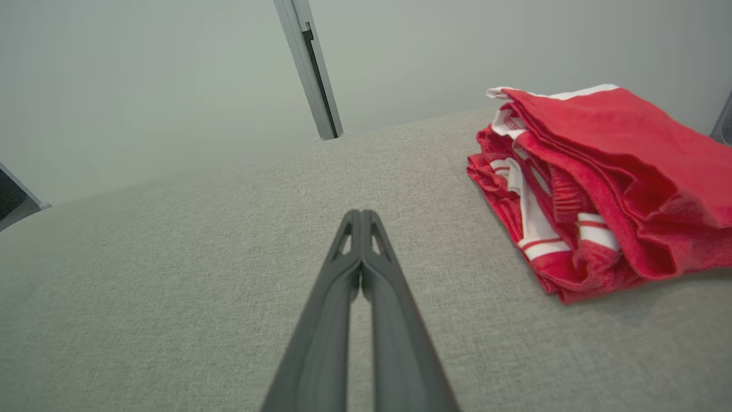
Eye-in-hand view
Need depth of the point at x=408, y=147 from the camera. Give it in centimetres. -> 35.2
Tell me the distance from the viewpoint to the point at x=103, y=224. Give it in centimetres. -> 36.4
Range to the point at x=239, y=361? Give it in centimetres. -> 17.6
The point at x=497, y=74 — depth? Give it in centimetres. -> 63.0
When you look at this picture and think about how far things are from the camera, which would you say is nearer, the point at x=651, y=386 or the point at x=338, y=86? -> point at x=651, y=386
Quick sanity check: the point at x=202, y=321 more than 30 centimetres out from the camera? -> no
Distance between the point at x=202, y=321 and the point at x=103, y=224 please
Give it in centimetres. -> 29.0
